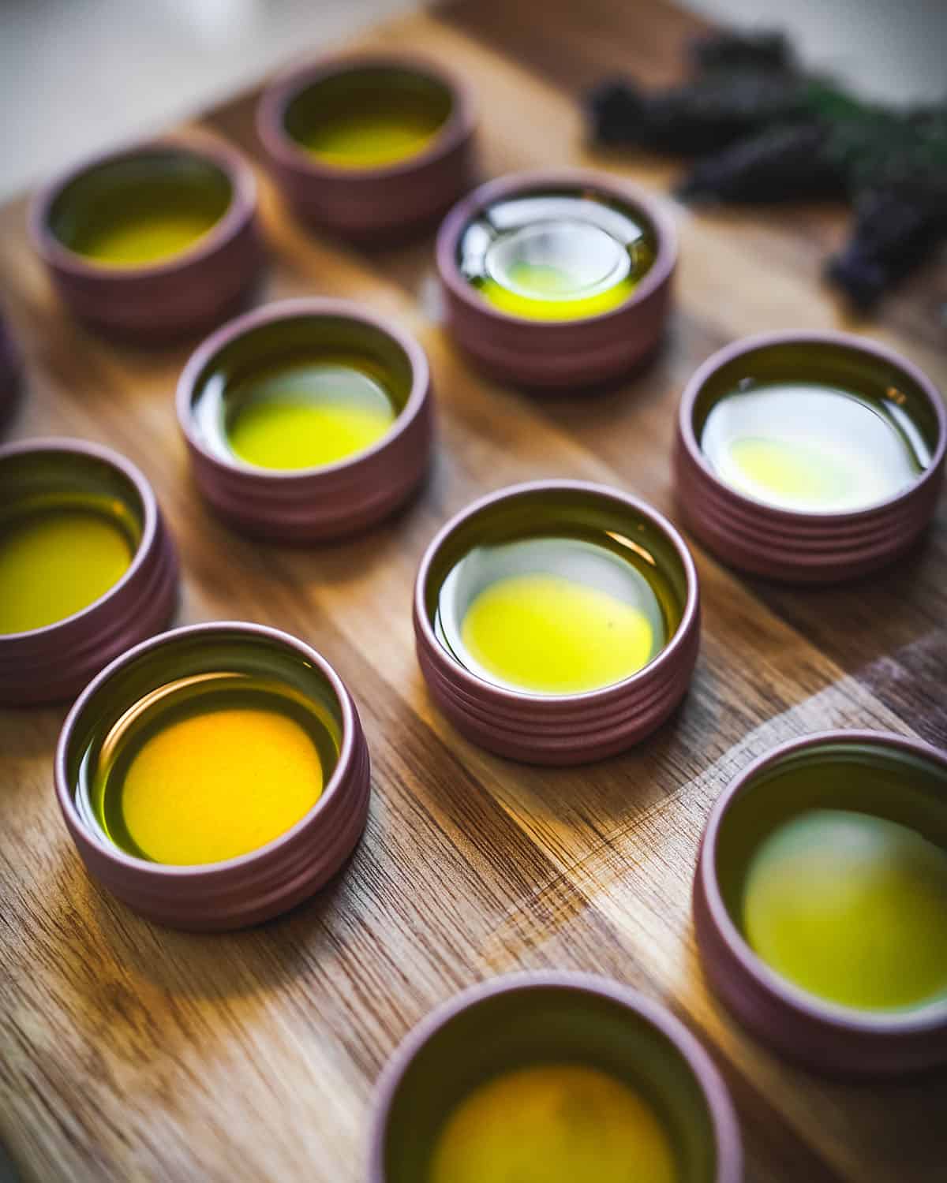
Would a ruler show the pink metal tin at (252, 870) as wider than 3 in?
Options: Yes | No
No
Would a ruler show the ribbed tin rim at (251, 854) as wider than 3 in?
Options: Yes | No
No
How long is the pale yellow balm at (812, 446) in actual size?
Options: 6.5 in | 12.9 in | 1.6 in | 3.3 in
1.6 in
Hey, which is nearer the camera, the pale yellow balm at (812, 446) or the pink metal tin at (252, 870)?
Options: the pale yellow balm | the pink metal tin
the pink metal tin
